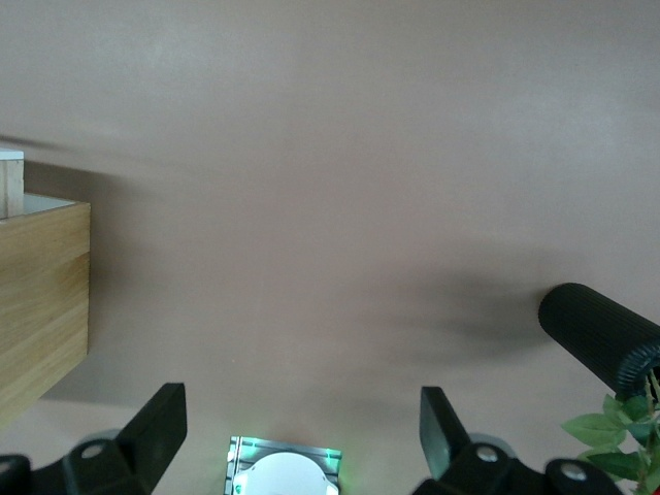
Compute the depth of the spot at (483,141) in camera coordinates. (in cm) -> The depth is 54.3 centimetres.
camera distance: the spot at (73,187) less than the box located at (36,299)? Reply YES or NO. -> NO
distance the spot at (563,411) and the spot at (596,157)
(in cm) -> About 40.8 centimetres apart.
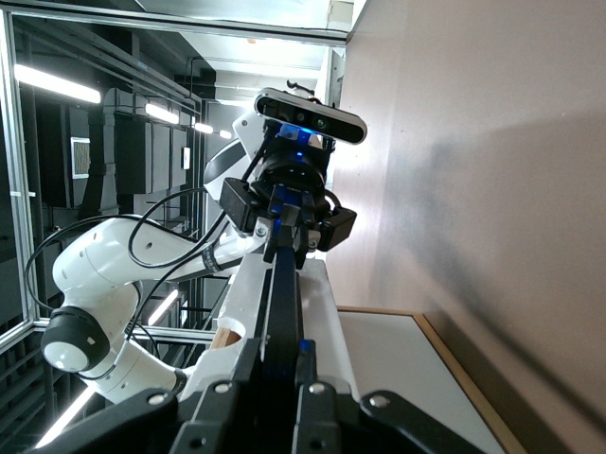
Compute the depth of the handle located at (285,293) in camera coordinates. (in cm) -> The depth is 18.1 centimetres.
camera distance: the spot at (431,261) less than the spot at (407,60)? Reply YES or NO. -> YES
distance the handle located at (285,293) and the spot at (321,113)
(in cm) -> About 19.6 centimetres apart.
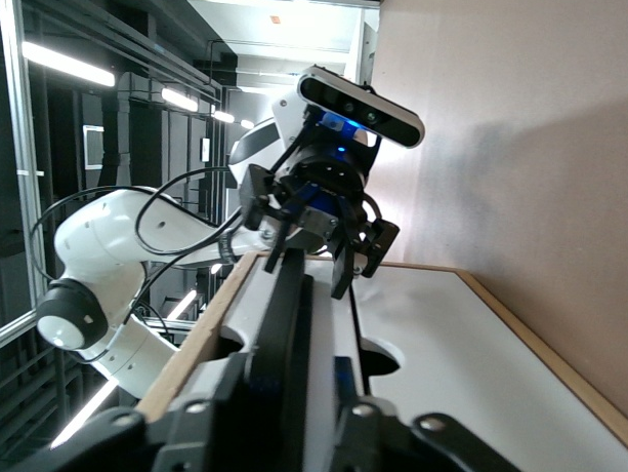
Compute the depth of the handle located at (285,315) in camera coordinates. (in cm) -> The depth is 19.1 centimetres.
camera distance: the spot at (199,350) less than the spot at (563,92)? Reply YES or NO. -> YES
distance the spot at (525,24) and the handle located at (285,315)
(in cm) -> About 28.1 centimetres apart.
